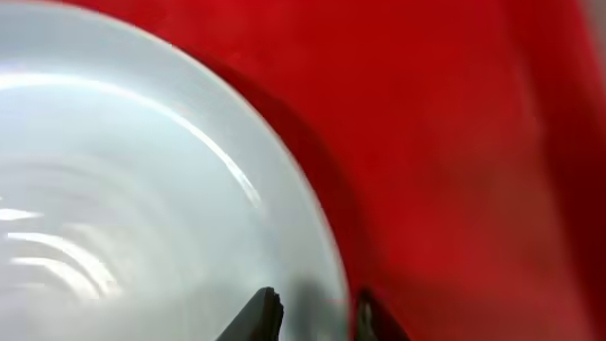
what depth is the plate seen at x=101, y=199 at
Use metres. 0.115
Could you tell me how far apart the plate seen at x=101, y=199 and the tray seen at x=441, y=119 really are in metres? 0.111
Please report the distance between the lens and the tray seen at x=441, y=119. Use metres. 0.121
How long would a straight line from the surface at x=523, y=126 to the surface at x=581, y=326 be in metres? 0.066
Estimate the camera's range to the surface at x=523, y=126. Use metres. 0.119
Please tell me the depth of the surface at x=149, y=157 as seen from the camera. Use metres. 0.115
